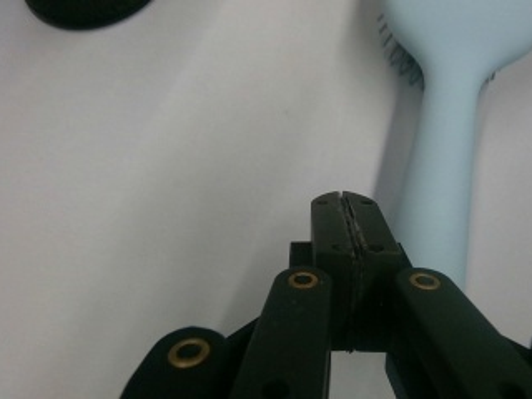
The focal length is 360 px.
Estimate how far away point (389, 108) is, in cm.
17.1
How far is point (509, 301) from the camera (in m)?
0.141
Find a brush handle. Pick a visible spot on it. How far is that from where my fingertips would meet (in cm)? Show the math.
Where the fingertips would meet: pixel (339, 223), depth ≈ 11.4 cm
Brush handle: pixel (434, 201), depth ≈ 12.9 cm
Forward = object depth - fingertip depth = 12.9 - 11.4 = 1.5 cm
Right of the fingertips ≈ 3.5 cm
Down from the fingertips ≈ -0.7 cm
Straight-line distance = √(forward² + right² + down²) = √(1.5² + 3.5² + (-0.7)²) = 3.9 cm
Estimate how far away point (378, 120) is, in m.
0.169
